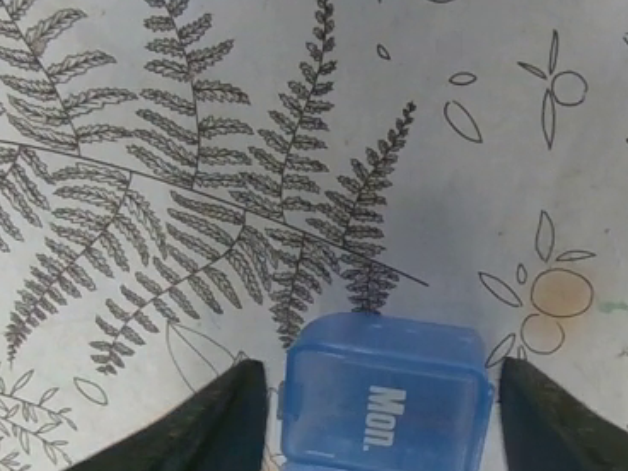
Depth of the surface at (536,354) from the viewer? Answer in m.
0.15
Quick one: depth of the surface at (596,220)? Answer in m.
0.14
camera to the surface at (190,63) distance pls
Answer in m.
0.15
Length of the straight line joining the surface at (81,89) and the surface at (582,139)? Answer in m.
0.10
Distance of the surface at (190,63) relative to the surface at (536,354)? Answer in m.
0.09
